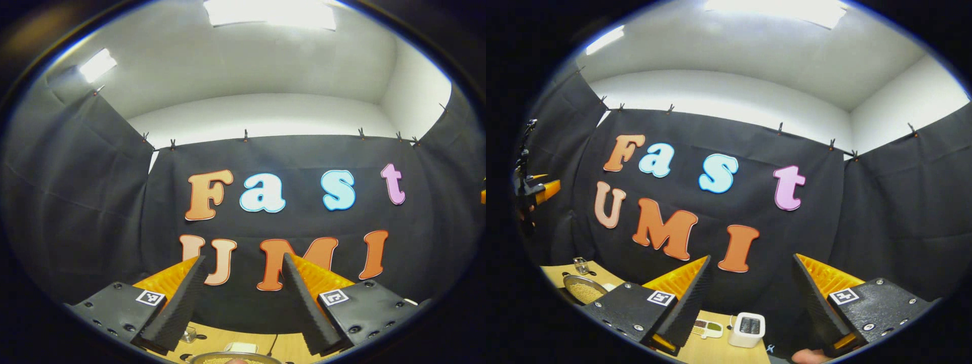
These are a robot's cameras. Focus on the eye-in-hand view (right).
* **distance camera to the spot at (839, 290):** 6 cm
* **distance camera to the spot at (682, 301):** 6 cm
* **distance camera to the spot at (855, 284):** 5 cm
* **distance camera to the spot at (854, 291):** 4 cm
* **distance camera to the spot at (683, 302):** 6 cm
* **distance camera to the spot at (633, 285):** 6 cm
